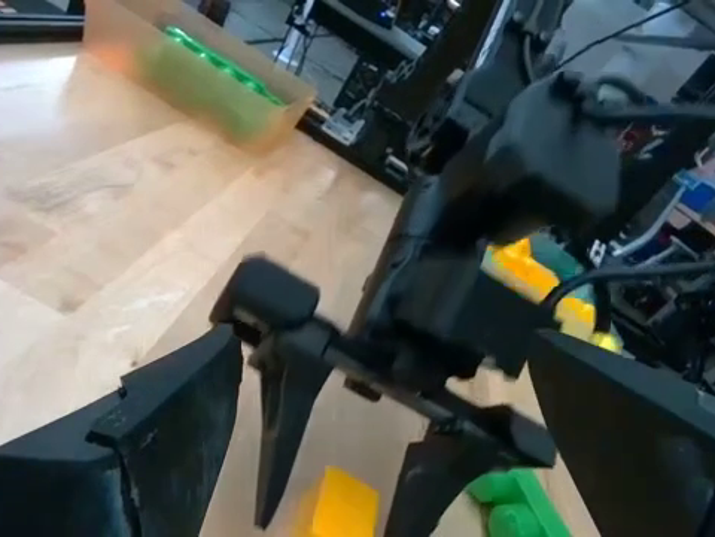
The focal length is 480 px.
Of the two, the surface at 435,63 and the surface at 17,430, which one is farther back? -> The surface at 435,63.
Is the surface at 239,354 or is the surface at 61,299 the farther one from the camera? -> The surface at 61,299.
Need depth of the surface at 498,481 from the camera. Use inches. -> About 12.4 inches.
